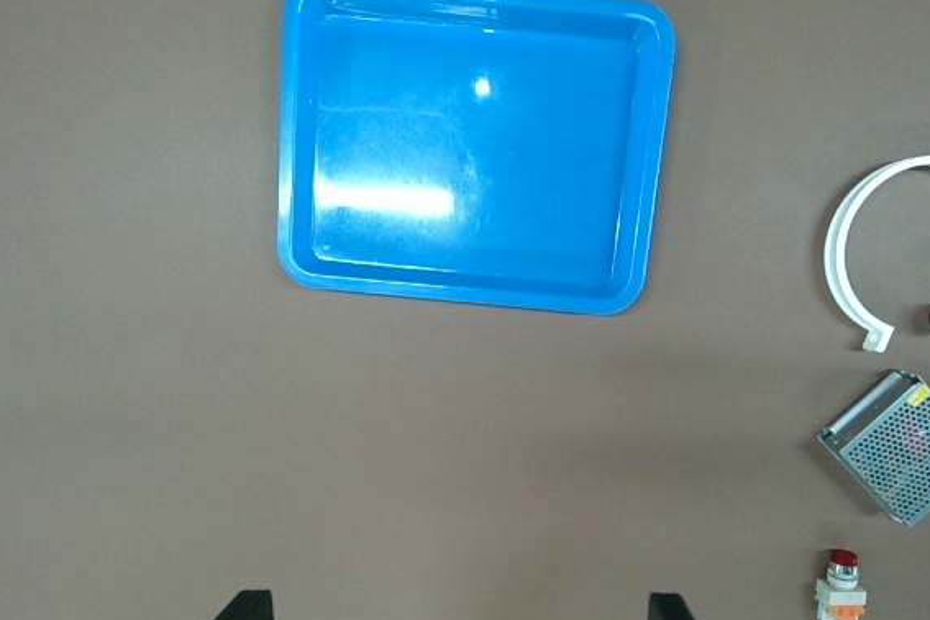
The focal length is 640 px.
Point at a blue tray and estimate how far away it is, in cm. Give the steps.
Location: (471, 133)
Opposite edges: (281, 125), (658, 160)
Size in pixels = √((658 - 281)² + (160 - 125)²) = 379 px
Actual size ≈ 33.2 cm
Distance from the camera = focal length · actual size / size in pixels = 640 · 33.2 / 379 = 56.1 cm
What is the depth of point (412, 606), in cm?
67.1
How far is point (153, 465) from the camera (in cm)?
64.2
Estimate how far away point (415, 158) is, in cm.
58.2
